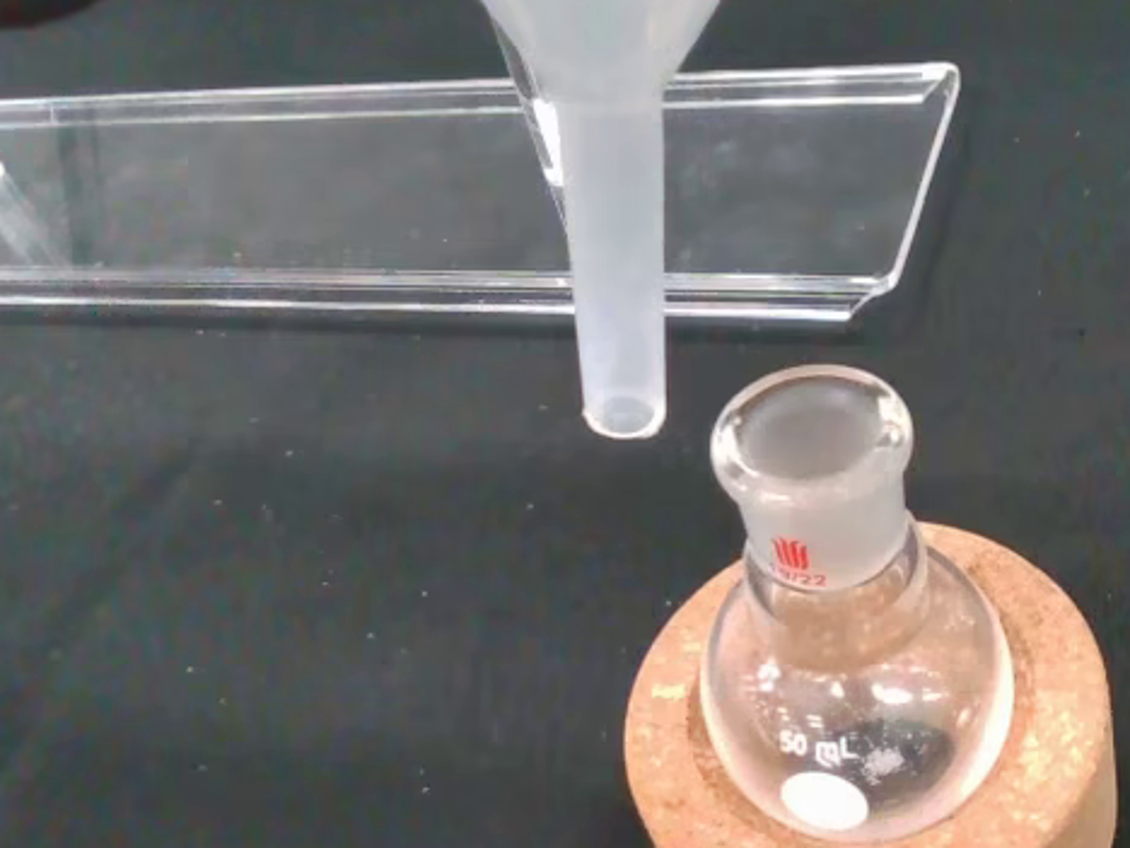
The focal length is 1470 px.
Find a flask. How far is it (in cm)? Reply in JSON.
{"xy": [851, 643], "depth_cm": 20.9}
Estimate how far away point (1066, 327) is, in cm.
33.3
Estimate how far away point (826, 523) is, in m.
0.19
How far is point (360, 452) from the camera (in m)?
0.35
